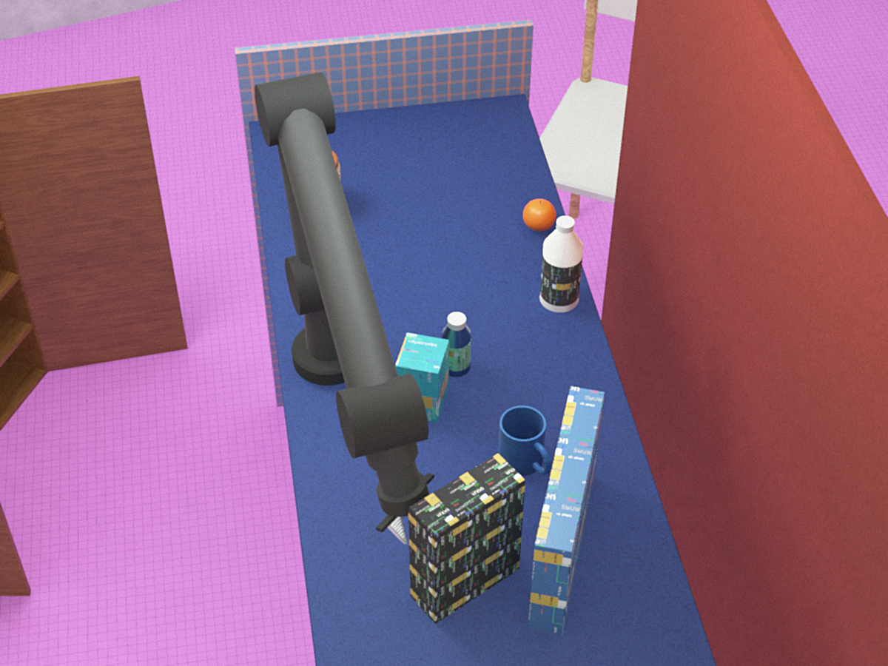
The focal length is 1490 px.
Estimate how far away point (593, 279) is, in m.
3.93
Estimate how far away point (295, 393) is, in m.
2.49
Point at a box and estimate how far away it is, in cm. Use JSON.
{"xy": [565, 510], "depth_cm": 206.7}
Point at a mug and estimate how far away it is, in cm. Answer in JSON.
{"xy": [524, 440], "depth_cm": 230.7}
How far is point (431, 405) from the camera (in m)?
2.42
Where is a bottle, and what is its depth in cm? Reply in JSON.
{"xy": [458, 344], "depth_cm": 245.7}
